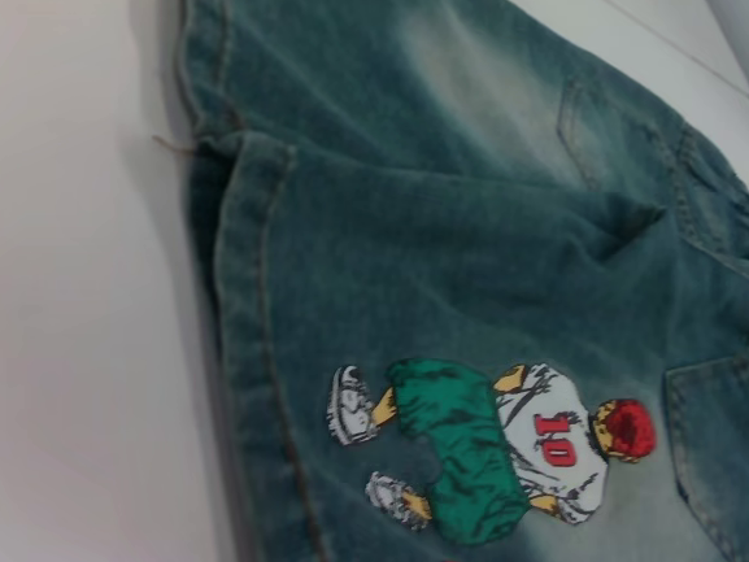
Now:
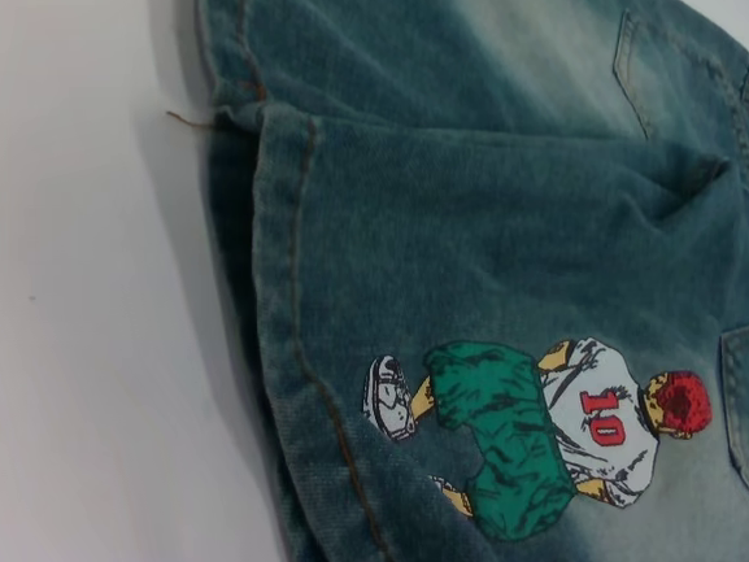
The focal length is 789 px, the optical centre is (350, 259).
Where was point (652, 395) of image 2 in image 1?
[601, 421]
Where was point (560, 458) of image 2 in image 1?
[514, 474]
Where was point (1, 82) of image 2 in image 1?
[4, 108]
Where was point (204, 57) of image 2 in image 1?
[186, 97]
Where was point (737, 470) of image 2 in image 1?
[685, 499]
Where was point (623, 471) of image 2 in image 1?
[575, 491]
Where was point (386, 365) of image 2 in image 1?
[349, 373]
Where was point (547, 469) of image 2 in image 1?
[502, 482]
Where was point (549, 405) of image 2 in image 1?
[504, 424]
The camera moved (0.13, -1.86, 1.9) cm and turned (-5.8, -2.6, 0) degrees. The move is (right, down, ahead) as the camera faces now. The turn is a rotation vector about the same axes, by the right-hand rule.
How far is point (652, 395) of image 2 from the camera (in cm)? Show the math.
Match in image 1: (601, 421)
Lens distortion: small
Without the rotation = (601, 421) rotated by (5.8, 2.6, 0) degrees = (637, 341)
Shift in y = 341 − 395 = -54 px
Pixels from centre = 341 − 259 = 82 px
Depth = (focal length × move down − pixels from centre × move ahead) / shift = (789 × (-1.86) − 82 × 1.9) / (-54) = (-1467.54 − 155.8) / (-54) = -1623.34 / (-54) = 30.1 cm
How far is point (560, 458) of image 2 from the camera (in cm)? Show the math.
Match in image 1: (514, 474)
Lens distortion: small
Without the rotation = (514, 474) rotated by (5.8, 2.6, 0) degrees = (548, 392)
Shift in y = 392 − 458 = -66 px
Pixels from centre = 392 − 259 = 133 px
Depth = (focal length × move down − pixels from centre × move ahead) / shift = (789 × (-1.86) − 133 × 1.9) / (-66) = (-1467.54 − 252.7) / (-66) = -1720.24 / (-66) = 26.1 cm
